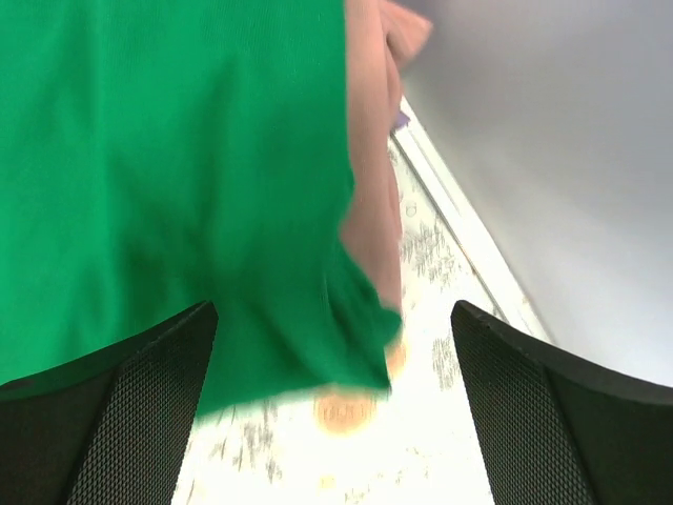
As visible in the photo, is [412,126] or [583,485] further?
[412,126]

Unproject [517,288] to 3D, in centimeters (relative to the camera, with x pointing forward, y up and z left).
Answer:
(26.7, -2.0, -11.8)

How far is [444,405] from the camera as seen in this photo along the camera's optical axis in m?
0.271

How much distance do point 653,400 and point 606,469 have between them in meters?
0.013

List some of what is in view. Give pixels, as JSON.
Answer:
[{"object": "pink t-shirt", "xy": [370, 179]}, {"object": "green t-shirt", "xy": [168, 158]}]

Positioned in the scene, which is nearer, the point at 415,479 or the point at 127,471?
the point at 127,471

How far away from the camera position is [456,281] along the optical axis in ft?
0.852

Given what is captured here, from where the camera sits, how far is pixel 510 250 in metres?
0.251

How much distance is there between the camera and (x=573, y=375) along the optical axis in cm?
8.2

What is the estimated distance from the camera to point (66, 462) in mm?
69

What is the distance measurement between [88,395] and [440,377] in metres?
0.229

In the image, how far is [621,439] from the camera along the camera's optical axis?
0.199 ft

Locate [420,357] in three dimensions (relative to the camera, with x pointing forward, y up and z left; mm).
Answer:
(264, -64, -53)

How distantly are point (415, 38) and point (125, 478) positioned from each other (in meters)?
0.175

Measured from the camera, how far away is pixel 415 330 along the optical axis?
0.855 ft

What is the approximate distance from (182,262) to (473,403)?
0.367 ft

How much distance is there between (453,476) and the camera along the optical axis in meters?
0.279

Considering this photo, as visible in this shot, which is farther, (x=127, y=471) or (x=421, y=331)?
(x=421, y=331)
